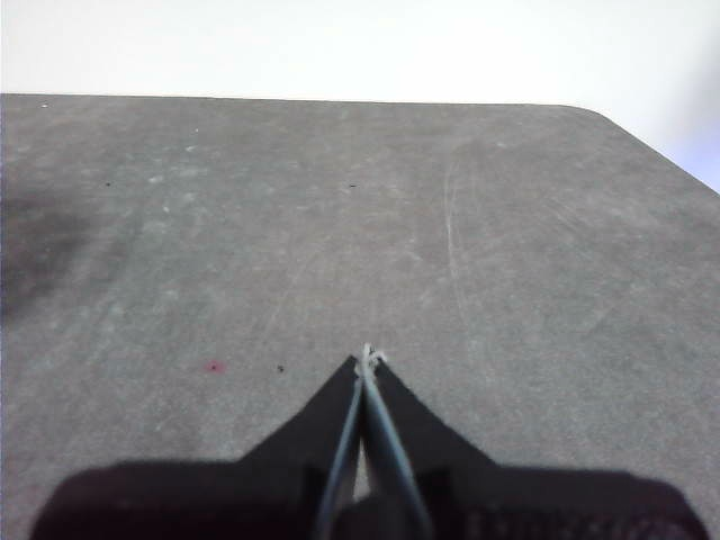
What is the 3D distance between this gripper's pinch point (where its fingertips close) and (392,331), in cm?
18.8

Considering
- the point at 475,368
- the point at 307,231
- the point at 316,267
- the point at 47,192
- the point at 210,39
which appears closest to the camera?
the point at 475,368

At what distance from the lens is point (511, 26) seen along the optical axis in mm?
677

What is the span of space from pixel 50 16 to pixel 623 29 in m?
0.743

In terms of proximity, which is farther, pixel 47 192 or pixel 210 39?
pixel 210 39

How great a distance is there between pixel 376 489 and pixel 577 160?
22.11 inches

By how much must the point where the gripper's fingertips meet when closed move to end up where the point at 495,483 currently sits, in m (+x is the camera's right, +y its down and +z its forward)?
(0.014, -0.002, -0.078)

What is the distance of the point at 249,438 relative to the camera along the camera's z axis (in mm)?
249

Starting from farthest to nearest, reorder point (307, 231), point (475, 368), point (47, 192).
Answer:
1. point (47, 192)
2. point (307, 231)
3. point (475, 368)

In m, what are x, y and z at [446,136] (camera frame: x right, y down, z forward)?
(0.096, -0.165, 0.634)

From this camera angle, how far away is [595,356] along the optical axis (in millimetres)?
312

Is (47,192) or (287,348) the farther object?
(47,192)

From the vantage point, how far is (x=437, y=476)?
2.49 inches

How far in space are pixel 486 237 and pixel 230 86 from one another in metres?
0.456

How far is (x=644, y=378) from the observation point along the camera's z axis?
0.299 m

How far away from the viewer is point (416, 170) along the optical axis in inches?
21.18

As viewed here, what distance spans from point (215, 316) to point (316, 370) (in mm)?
81

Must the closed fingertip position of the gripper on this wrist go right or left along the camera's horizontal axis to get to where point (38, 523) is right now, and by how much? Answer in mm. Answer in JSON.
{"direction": "left", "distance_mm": 34}

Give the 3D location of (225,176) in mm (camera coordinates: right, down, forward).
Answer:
(-142, -91, 502)

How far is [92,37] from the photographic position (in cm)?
64.8

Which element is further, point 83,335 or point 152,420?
point 83,335

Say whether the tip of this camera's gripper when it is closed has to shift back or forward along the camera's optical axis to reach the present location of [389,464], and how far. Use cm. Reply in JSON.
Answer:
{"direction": "back", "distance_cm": 4.3}

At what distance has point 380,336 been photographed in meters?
0.316

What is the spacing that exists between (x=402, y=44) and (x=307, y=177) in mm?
289

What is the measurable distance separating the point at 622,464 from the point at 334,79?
603mm

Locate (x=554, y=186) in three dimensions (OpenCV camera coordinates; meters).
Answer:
(0.190, -0.084, 0.521)

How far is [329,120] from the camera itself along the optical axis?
66.2cm
